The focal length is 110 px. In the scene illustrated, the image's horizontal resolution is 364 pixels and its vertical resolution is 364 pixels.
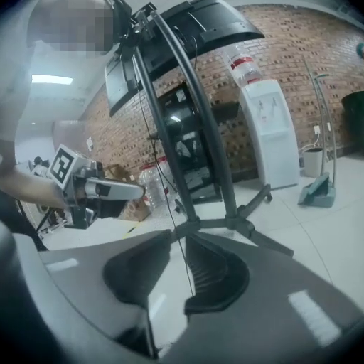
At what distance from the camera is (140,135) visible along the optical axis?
56.19 inches

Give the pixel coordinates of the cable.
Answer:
[184,263]

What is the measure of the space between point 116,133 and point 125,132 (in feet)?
0.661

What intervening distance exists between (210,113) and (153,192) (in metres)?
0.776

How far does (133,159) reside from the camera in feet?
5.287

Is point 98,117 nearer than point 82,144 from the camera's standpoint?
Yes

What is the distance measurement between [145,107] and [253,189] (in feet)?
5.395

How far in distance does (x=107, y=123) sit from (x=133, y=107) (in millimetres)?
690

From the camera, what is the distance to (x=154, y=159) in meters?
1.477

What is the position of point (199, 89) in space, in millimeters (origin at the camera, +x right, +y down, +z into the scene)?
(67, -340, 319)

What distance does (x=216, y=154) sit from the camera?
0.391m

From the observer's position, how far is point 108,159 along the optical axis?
1.811 meters

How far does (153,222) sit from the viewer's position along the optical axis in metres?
0.865

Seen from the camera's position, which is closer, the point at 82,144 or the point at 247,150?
the point at 247,150

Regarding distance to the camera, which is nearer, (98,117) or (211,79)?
(211,79)

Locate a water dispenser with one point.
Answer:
[274, 135]

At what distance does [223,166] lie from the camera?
40.1 cm

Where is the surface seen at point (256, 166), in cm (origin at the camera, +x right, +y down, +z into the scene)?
(82.0, -17.0, 104.5)

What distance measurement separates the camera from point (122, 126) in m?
1.478
